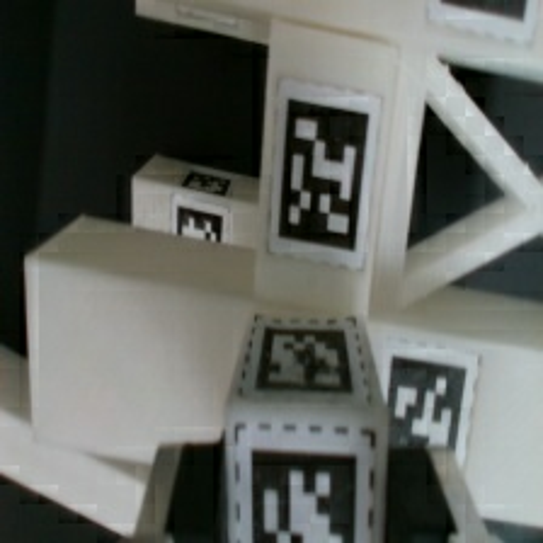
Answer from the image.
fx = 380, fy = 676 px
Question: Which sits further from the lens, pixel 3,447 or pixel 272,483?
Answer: Farther: pixel 3,447

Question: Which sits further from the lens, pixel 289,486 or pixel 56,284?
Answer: Farther: pixel 56,284

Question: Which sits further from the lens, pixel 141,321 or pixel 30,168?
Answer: Farther: pixel 30,168

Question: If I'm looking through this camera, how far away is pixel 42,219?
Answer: Approximately 21.2 cm.

